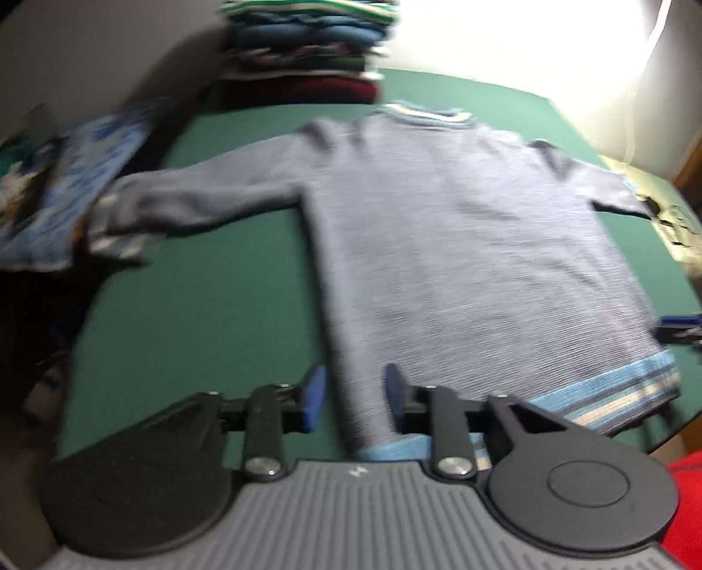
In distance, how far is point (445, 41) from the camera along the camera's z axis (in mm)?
558

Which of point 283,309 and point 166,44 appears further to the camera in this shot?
point 166,44

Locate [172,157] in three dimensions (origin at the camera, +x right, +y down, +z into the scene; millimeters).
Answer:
(-253, -178, 358)

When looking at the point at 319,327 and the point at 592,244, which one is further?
the point at 592,244

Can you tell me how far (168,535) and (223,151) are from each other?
42.3 centimetres

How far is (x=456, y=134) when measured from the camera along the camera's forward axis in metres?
0.41

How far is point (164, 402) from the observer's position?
0.19 meters

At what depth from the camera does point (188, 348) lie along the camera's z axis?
219 mm

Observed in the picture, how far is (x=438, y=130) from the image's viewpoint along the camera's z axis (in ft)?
1.36

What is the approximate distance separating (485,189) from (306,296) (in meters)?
0.24

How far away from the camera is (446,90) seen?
55.8 centimetres

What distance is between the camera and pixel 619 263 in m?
0.31

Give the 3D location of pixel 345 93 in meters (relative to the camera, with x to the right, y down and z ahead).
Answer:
(-0.025, -0.310, 0.447)

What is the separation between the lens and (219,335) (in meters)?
0.23

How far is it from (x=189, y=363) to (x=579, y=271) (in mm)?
374

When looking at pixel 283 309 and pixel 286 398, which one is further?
pixel 283 309

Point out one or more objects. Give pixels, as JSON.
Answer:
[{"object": "blue patterned cloth", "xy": [88, 175]}]

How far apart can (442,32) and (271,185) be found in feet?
1.90
